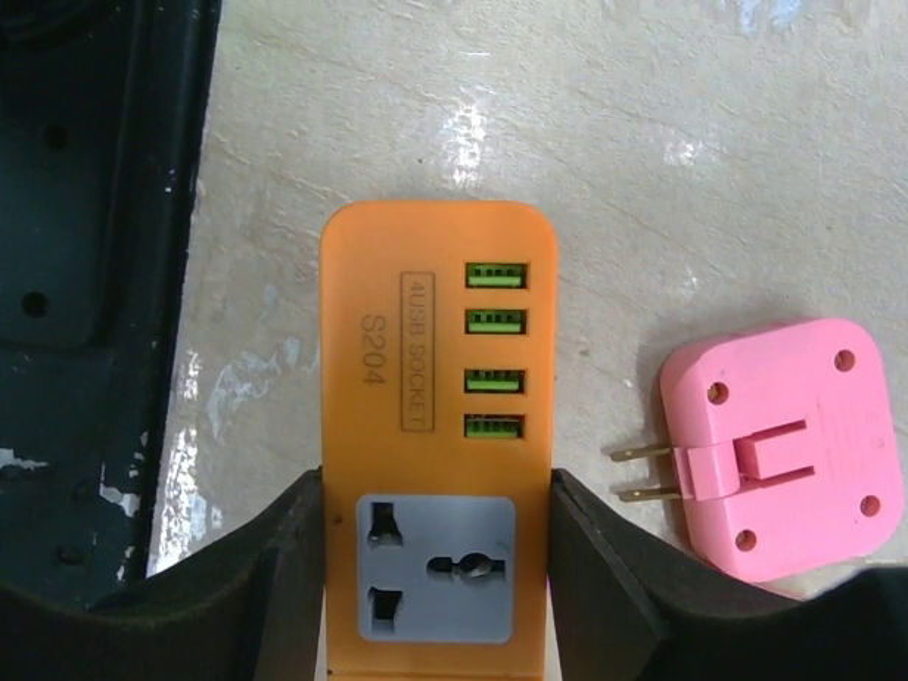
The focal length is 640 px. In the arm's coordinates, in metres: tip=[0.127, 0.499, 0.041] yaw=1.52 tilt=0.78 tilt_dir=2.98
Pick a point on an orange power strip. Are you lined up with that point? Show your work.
Orange power strip: at (438, 369)
Going straight down, the gripper lands at: (440, 475)
Offset right in the image ≈ -0.003 m
Offset up in the image ≈ 0.026 m
Image right, in the arm's axes = (cos(yaw), sin(yaw)) = (cos(1.52), sin(1.52)) = (0.051, 0.999)
Image up, in the arm's axes = (-sin(yaw), cos(yaw)) = (-0.999, 0.051)
Move = offset right × image right + offset up × image up = -0.003 × (0.051, 0.999) + 0.026 × (-0.999, 0.051) = (-0.026, -0.002) m
Target = tip + move = (0.127, 0.499) + (-0.026, -0.002) = (0.101, 0.497) m
Length of the move = √((-0.026)² + (-0.002)²) = 0.026 m
Lined up (within 0.02 m)? 0.026 ≥ 0.02, so no
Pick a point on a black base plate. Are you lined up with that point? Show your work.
Black base plate: at (33, 221)
Going straight down, the gripper lands at: (440, 475)
Offset right in the image ≈ -0.097 m
Offset up in the image ≈ 0.060 m
Image right, in the arm's axes = (cos(yaw), sin(yaw)) = (cos(1.52), sin(1.52)) = (0.051, 0.999)
Image up, in the arm's axes = (-sin(yaw), cos(yaw)) = (-0.999, 0.051)
Move = offset right × image right + offset up × image up = -0.097 × (0.051, 0.999) + 0.060 × (-0.999, 0.051) = (-0.065, -0.094) m
Target = tip + move = (0.127, 0.499) + (-0.065, -0.094) = (0.062, 0.405) m
Length of the move = √((-0.065)² + (-0.094)²) = 0.114 m
Lined up (within 0.02 m)? 0.114 ≥ 0.02, so no
